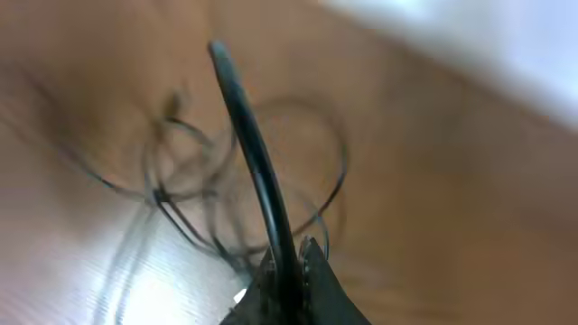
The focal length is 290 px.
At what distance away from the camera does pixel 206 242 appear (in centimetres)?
33.9

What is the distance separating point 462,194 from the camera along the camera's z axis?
35.6cm

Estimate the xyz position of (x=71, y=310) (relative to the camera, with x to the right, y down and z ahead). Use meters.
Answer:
(-0.242, 0.168, 0.328)

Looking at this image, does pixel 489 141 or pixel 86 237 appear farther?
pixel 489 141

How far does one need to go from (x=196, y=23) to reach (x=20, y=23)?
208mm

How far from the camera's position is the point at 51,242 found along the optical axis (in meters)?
0.332

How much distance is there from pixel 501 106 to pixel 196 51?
1.268ft

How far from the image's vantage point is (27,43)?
347mm

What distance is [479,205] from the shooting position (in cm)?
35.6

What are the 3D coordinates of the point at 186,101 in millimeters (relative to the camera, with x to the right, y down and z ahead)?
(-119, -72, 350)

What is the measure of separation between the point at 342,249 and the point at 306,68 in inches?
8.77

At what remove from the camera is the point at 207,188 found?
344 millimetres

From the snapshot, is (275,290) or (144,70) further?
(144,70)

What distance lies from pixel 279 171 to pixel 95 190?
216mm

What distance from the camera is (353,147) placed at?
35.5 cm

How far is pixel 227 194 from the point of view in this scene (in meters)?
0.344
